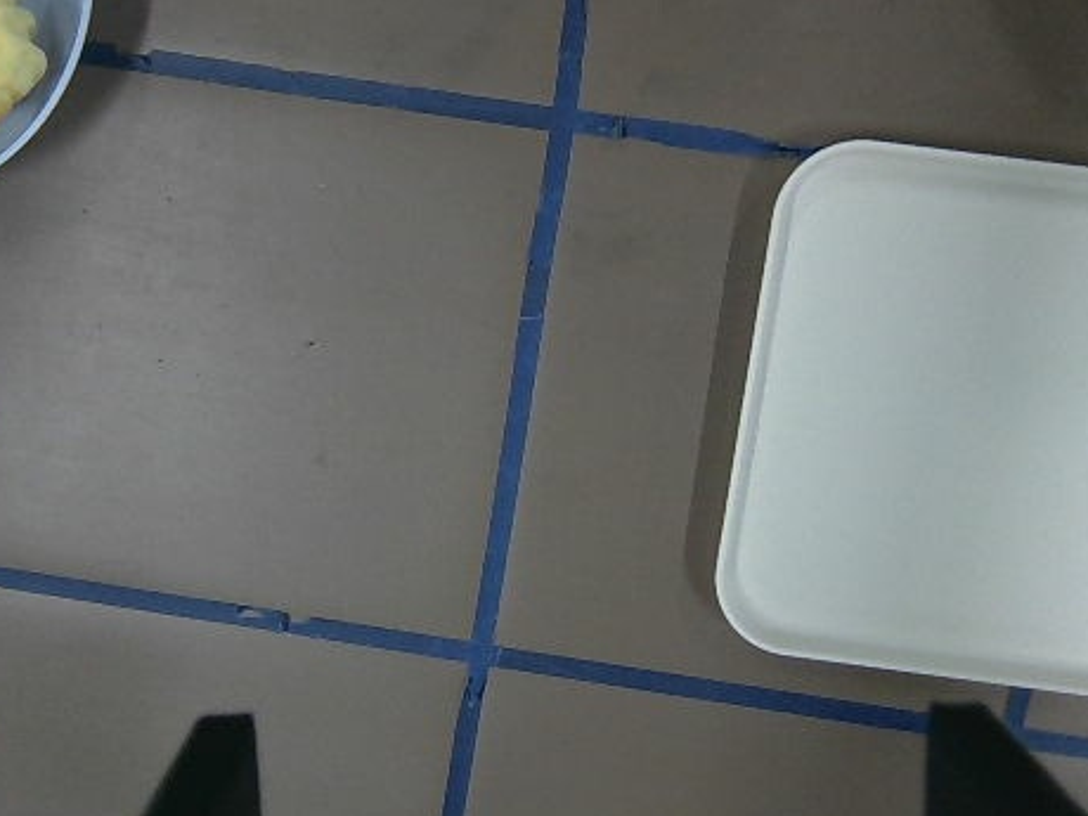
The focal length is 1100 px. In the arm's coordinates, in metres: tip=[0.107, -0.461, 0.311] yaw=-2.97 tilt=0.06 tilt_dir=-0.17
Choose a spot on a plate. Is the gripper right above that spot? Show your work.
Plate: pixel (996, 476)
Going straight down, the gripper lands at: (573, 402)
Offset right in the image ~ 0.177 m
Offset up in the image ~ -0.034 m
Image right, in the arm's axes = (cos(yaw), sin(yaw)) = (cos(-2.97), sin(-2.97)) = (-0.985, -0.171)
Image up, in the arm's axes = (-sin(yaw), cos(yaw)) = (0.171, -0.985)
Move = offset right * image right + offset up * image up = 0.177 * (-0.985, -0.171) + (-0.034) * (0.171, -0.985) = (-0.180, 0.003) m
New position = tip + move = (0.107, -0.461) + (-0.180, 0.003) = (-0.073, -0.458) m
Distance to move = sqrt((-0.180)**2 + 0.003**2) = 0.180 m
Lined up (within 0.02 m)? 0.180 >= 0.02, so no
